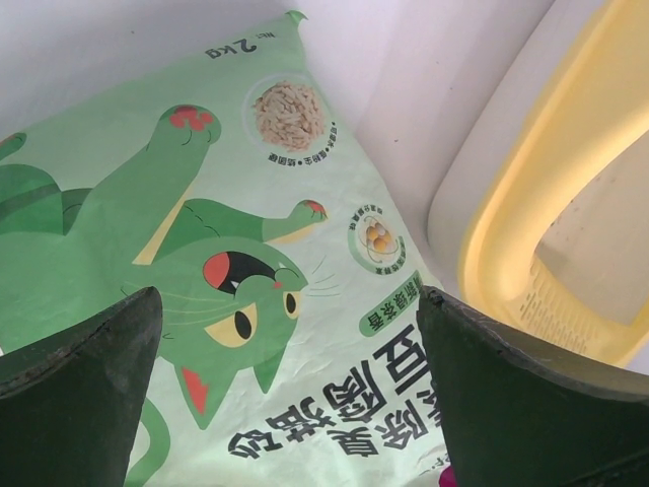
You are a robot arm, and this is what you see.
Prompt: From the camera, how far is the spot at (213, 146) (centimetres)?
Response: Its depth is about 21.0 centimetres.

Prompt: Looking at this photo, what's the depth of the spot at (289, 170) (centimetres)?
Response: I'd say 21.7 centimetres.

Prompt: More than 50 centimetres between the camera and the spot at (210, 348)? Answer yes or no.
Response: No

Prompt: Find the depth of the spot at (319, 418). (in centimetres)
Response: It's 21.3 centimetres away.

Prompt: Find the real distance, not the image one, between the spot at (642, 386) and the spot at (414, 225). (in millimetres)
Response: Straight line: 322 millimetres.

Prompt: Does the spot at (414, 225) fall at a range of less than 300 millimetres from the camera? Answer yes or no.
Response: No

